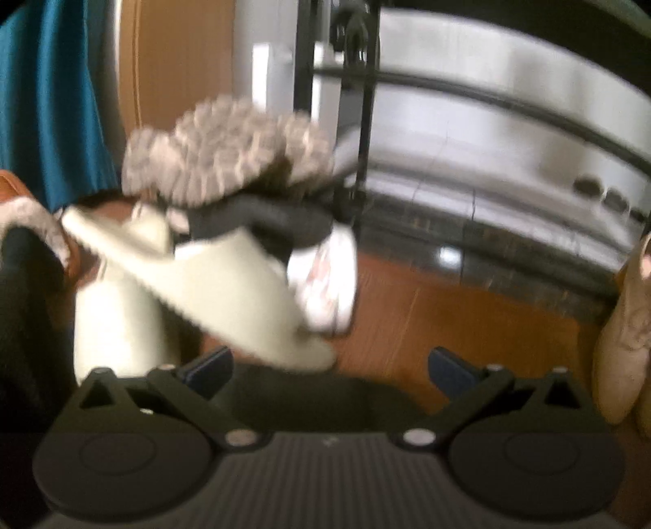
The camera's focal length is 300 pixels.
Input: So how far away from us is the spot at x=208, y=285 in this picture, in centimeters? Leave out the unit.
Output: 18.3
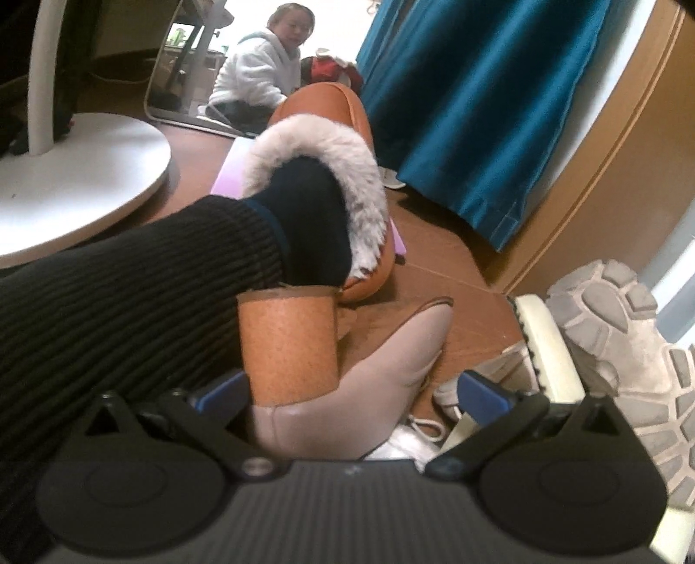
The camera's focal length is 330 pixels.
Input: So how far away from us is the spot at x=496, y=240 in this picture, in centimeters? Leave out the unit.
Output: 42.3
